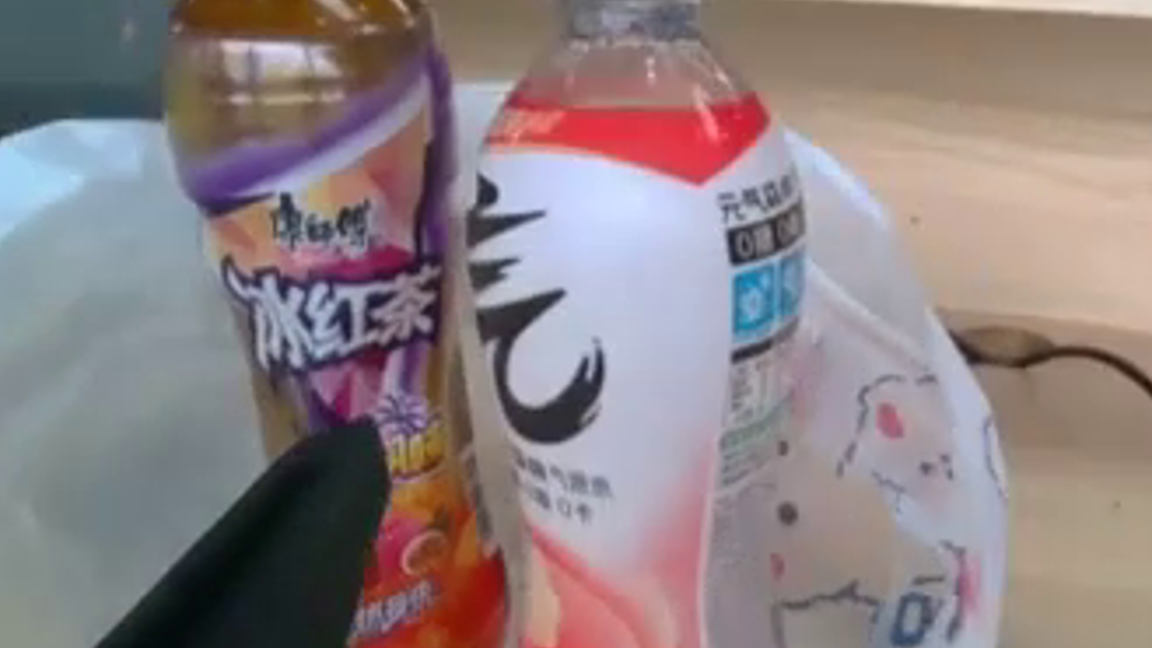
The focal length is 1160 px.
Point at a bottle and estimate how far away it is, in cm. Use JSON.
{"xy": [635, 222], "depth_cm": 21.0}
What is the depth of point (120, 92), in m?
0.513
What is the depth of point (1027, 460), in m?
0.478
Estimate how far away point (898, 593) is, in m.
0.338
